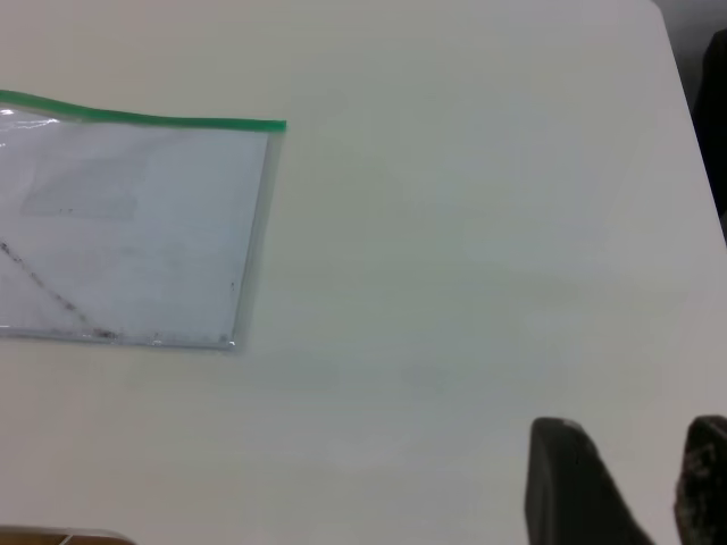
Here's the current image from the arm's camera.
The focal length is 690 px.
(1) Give me the depth of pixel x=278, y=30. Tell me briefly.
Solution: Pixel x=278, y=30 appears at a camera distance of 68.8 cm.
(2) Which is the closer of the two, pixel x=344, y=321 or pixel x=565, y=131? Tell me briefly.
Solution: Between pixel x=565, y=131 and pixel x=344, y=321, the nearer to the camera turns out to be pixel x=344, y=321.
(3) camera to pixel x=118, y=421 distance pls
Tell me briefly.
Solution: The depth of pixel x=118, y=421 is 48.2 cm.
(4) Estimate the distance that separates pixel x=118, y=421 and pixel x=278, y=30. Tell me briefly.
Solution: The actual distance between pixel x=118, y=421 and pixel x=278, y=30 is close to 41.2 cm.
